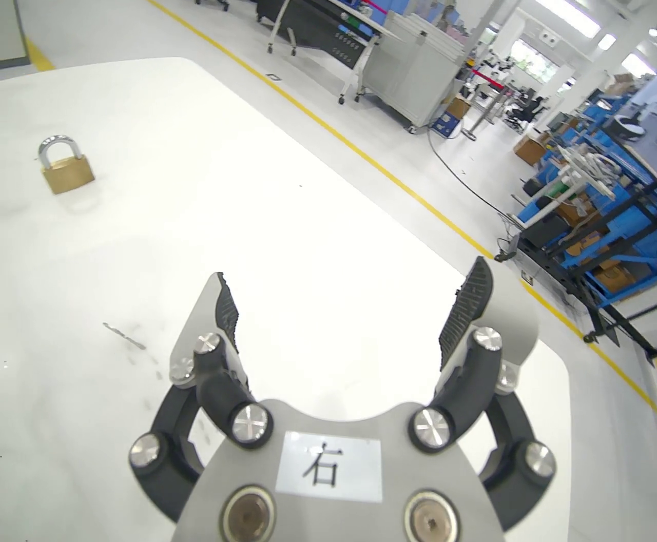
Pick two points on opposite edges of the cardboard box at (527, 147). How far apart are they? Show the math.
Real size ≈ 53.8 cm
Edge pixels: (519, 141), (540, 158)
Apparent size = √((540 − 519)² + (158 − 141)²) = 27 px
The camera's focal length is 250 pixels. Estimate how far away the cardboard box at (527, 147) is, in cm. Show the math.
Depth = focal length × real size ÷ apparent size = 250 × 53.8 ÷ 27 = 498.1 cm
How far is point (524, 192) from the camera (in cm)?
344.5
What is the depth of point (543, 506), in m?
0.257
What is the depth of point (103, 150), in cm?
29.8
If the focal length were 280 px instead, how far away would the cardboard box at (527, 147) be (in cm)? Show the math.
Depth = focal length × real size ÷ apparent size = 280 × 53.8 ÷ 27 = 557.9 cm
